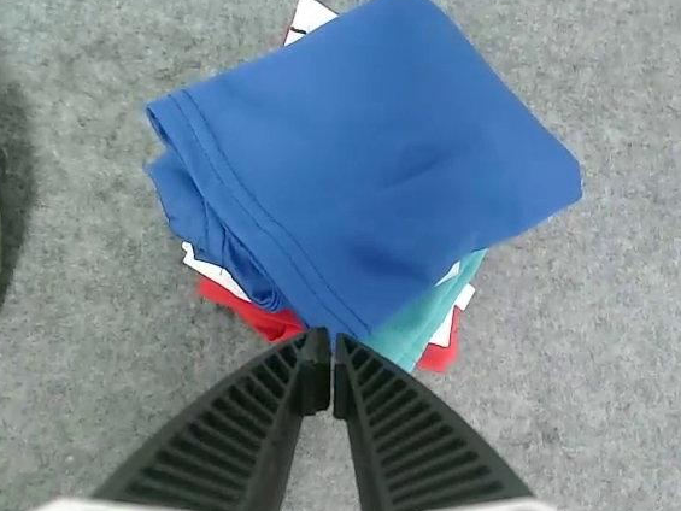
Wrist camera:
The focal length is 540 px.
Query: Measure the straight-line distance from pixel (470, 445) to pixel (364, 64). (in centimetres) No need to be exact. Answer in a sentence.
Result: The segment joining pixel (470, 445) and pixel (364, 64) has a length of 21 centimetres.
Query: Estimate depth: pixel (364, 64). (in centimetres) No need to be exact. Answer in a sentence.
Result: The depth of pixel (364, 64) is 27 centimetres.
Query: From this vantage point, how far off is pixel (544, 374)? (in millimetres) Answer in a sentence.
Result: The camera sees pixel (544, 374) at a depth of 354 millimetres.
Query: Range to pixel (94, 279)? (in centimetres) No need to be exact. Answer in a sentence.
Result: Relative to the camera, pixel (94, 279) sits at a depth of 29 centimetres.
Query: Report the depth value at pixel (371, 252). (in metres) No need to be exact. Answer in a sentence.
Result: The distance between the lens and pixel (371, 252) is 0.24 metres.
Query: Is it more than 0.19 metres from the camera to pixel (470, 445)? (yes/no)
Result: no
